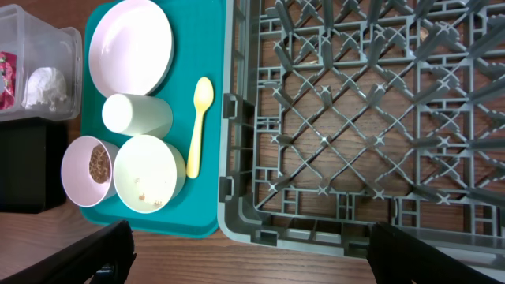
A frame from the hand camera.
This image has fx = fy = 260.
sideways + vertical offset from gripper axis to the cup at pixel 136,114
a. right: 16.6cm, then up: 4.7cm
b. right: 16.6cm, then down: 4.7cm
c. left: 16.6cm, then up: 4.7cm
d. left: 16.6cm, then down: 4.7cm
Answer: d.
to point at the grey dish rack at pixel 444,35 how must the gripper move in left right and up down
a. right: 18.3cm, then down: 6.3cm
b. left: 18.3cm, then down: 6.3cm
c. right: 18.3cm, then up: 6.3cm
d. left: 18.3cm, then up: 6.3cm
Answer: c.
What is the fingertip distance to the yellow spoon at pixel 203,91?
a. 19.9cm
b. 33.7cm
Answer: b.
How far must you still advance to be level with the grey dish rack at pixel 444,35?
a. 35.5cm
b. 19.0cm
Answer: b.
